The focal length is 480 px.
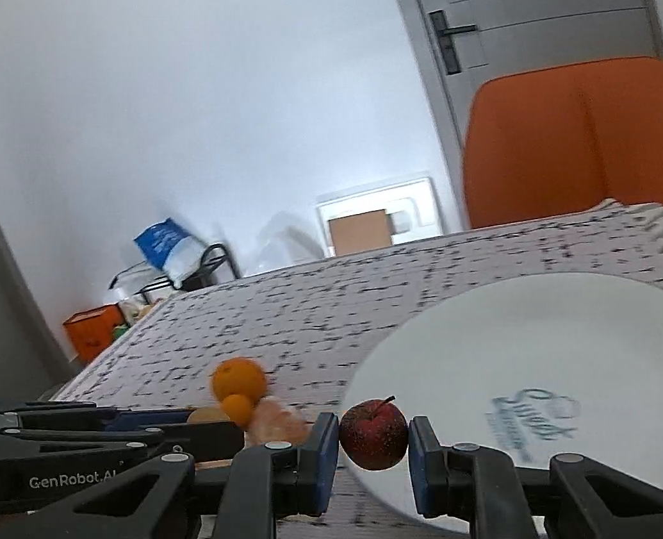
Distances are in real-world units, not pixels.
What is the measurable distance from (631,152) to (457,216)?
108.6 centimetres

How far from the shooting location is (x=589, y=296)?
0.896 feet

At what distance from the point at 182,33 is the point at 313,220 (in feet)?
3.222

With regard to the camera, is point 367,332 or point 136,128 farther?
point 136,128

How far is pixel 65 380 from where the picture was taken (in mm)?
2590

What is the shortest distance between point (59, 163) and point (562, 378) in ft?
8.452

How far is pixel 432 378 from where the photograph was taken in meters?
0.282

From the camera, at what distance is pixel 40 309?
260.4cm

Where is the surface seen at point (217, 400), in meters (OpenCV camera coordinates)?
(-0.088, 0.098, 0.349)

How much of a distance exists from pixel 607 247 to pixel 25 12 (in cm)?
277.8

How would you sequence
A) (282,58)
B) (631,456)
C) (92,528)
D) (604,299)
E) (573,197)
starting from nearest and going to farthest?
1. (92,528)
2. (631,456)
3. (604,299)
4. (573,197)
5. (282,58)

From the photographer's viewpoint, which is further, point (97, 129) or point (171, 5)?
point (97, 129)

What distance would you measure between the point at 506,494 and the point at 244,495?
0.147 ft

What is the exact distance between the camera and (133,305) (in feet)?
7.196

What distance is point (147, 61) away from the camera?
6.058 ft

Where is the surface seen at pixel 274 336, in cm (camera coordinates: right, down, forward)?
(-5.3, 6.2, 44.2)

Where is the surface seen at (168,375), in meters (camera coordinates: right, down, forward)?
(-0.161, 0.100, 0.442)

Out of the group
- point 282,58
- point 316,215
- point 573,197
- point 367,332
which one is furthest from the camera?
point 316,215

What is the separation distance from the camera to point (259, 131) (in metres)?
1.849

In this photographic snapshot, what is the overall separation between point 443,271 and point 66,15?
236.0 centimetres

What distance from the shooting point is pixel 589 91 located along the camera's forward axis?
0.677 m

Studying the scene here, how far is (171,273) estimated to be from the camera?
197.7cm

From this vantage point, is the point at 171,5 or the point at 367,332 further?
the point at 171,5
